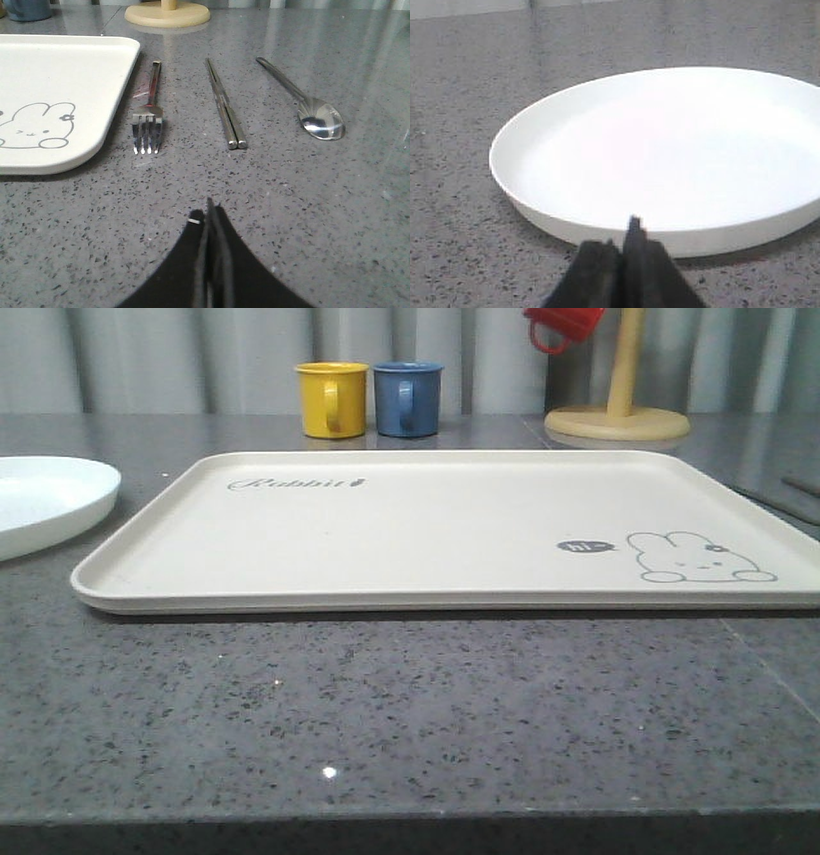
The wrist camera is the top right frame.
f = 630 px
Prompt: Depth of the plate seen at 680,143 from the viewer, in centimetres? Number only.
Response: 34.9

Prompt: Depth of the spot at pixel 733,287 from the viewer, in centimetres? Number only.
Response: 23.8

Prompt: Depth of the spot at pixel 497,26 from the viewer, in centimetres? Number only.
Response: 63.7

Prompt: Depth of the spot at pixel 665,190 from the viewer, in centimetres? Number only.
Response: 30.4

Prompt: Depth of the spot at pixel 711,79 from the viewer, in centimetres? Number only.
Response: 39.6

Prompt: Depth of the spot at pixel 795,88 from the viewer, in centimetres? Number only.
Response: 36.4

